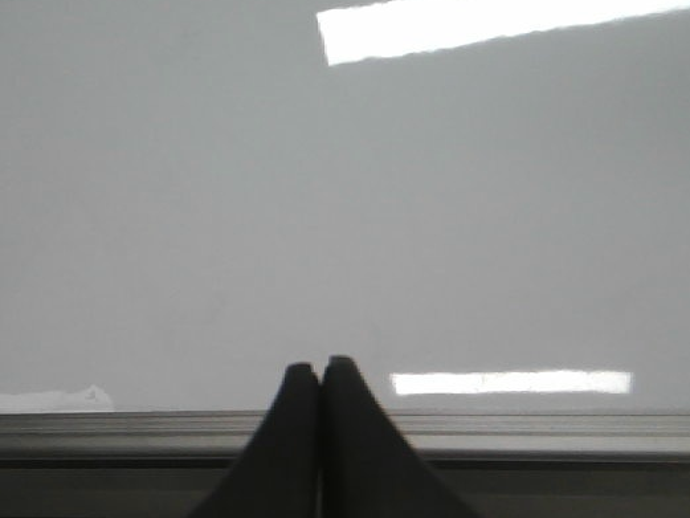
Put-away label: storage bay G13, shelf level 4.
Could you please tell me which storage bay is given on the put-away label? Bay G13
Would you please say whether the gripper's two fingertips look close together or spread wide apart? Close together
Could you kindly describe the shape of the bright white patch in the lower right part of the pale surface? It is a long, thin horizontal rectangle.
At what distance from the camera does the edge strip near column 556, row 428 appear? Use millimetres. Roughly 286 mm from the viewpoint.
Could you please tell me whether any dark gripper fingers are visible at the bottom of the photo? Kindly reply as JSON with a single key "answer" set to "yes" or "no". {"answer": "yes"}
